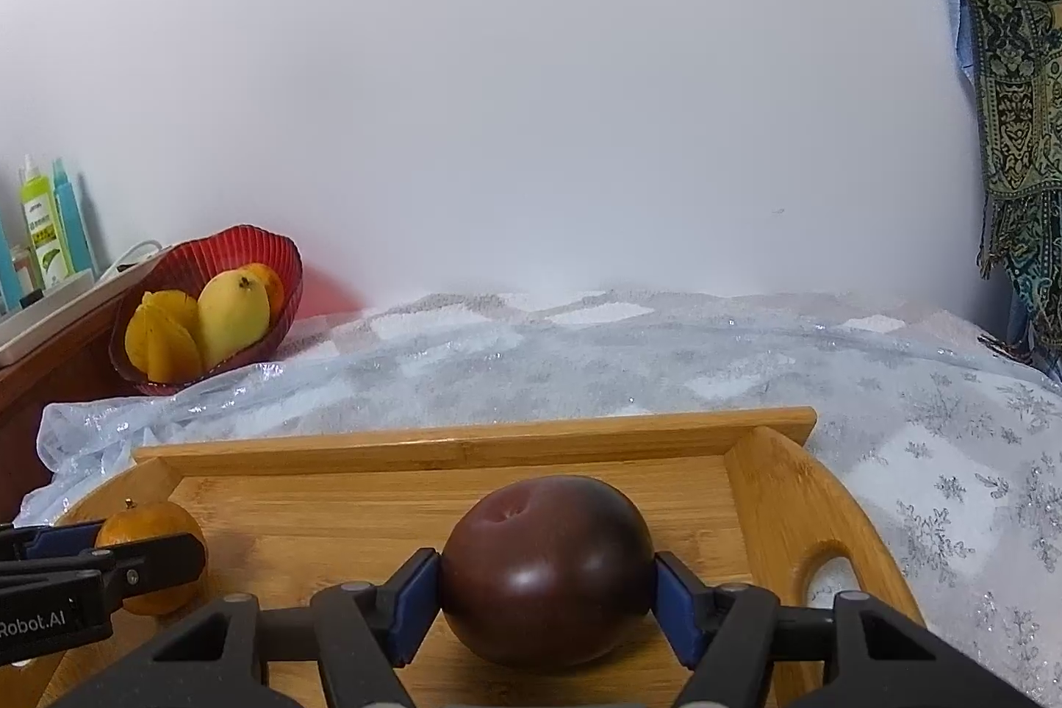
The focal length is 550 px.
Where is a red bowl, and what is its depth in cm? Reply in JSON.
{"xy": [187, 265], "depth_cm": 50.4}
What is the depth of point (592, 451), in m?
0.238
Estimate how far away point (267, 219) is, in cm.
54.8
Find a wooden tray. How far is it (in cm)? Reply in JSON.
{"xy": [301, 515], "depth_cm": 23.5}
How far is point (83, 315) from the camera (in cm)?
40.7
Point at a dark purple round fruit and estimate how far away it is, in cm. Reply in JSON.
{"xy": [550, 564], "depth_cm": 12.0}
